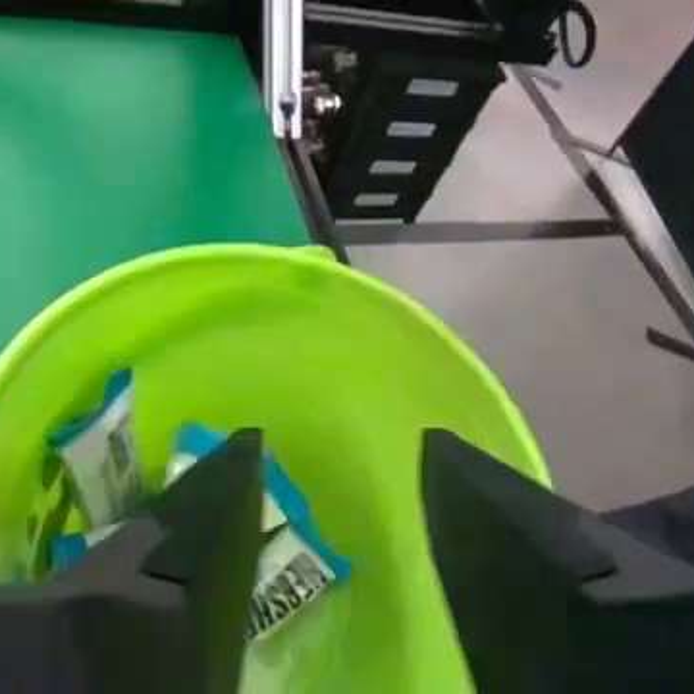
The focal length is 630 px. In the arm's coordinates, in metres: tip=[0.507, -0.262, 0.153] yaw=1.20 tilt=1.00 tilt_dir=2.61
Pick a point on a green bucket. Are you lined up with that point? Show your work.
Green bucket: at (326, 330)
Where the gripper would land if lowered vertically: (220, 643)
Offset right in the image: about 0.015 m
Offset up in the image: about 0.078 m
Image right, in the arm's axes = (cos(yaw), sin(yaw)) = (cos(1.20), sin(1.20)) = (0.362, 0.932)
Image up, in the arm's axes = (-sin(yaw), cos(yaw)) = (-0.932, 0.362)
Move = offset right * image right + offset up * image up = 0.015 * (0.362, 0.932) + 0.078 * (-0.932, 0.362) = (-0.067, 0.042) m
Target = tip + move = (0.507, -0.262) + (-0.067, 0.042) = (0.440, -0.220) m
Distance to move = sqrt((-0.067)^2 + 0.042^2) = 0.079 m
Lined up (within 0.02 m)? 0.079 >= 0.02, so no
